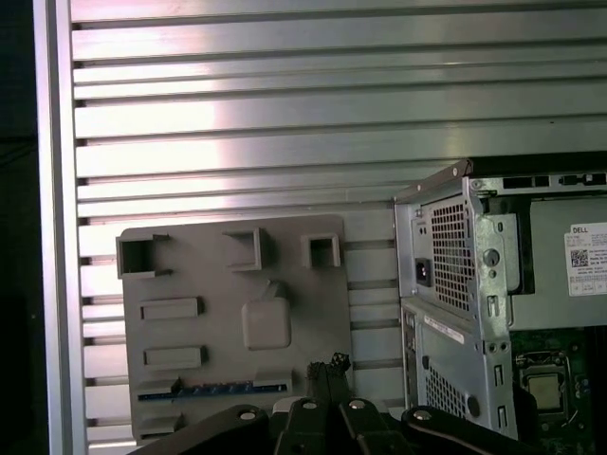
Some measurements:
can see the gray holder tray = Yes
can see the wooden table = No
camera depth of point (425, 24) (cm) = 38.5
